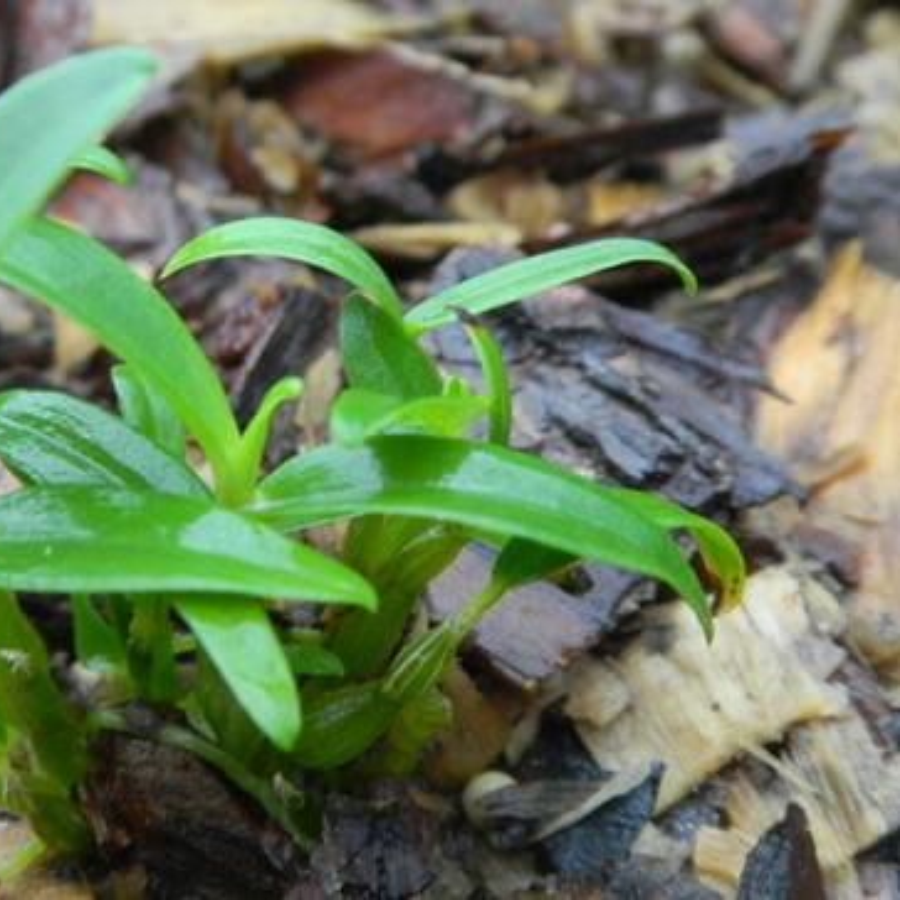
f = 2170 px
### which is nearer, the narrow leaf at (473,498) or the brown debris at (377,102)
narrow leaf

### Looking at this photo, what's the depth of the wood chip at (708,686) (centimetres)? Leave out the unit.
13.2

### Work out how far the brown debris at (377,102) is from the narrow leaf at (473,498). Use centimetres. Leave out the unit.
9.1

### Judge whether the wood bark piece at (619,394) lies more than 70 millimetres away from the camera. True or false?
True

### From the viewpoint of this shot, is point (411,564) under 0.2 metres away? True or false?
True

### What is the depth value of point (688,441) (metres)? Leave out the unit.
0.138

